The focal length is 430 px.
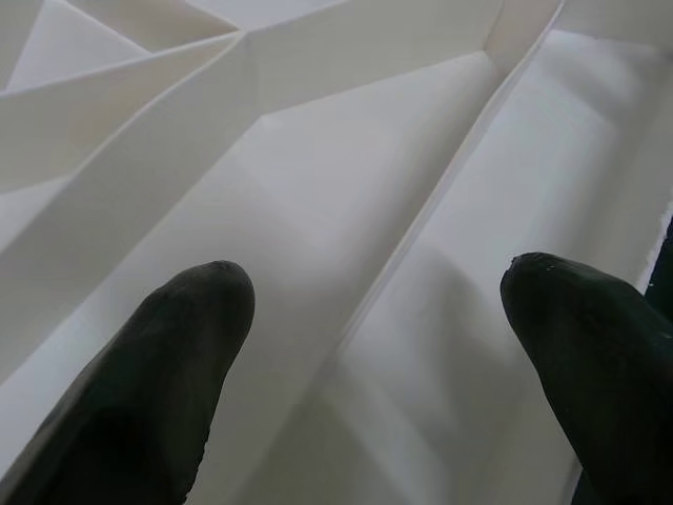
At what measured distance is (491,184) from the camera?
6.18 inches

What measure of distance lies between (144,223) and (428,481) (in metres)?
0.110

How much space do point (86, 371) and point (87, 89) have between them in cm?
9.2

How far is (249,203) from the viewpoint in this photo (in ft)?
0.484

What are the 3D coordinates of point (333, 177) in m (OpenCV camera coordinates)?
(-0.002, -0.028, 0.160)

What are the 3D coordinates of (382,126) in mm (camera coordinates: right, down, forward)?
(17, -50, 172)

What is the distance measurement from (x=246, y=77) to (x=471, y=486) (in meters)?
0.140

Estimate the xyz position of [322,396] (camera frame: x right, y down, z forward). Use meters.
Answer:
(-0.005, 0.039, 0.115)

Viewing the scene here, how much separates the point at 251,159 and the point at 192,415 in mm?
104

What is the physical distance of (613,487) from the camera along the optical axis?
6.7 centimetres

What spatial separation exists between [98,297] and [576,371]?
4.92 inches

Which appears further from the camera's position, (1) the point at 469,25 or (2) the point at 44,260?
(1) the point at 469,25

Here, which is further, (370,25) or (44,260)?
(370,25)

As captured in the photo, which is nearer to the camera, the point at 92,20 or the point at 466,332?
the point at 466,332

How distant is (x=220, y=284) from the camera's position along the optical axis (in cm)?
8.3

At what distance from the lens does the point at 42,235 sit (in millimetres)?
108

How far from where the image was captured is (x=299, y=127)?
0.533 feet

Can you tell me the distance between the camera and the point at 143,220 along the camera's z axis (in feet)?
0.436

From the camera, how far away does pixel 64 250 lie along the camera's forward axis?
4.54 inches

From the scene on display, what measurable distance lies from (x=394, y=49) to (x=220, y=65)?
0.078 metres

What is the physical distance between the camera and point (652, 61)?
0.195m
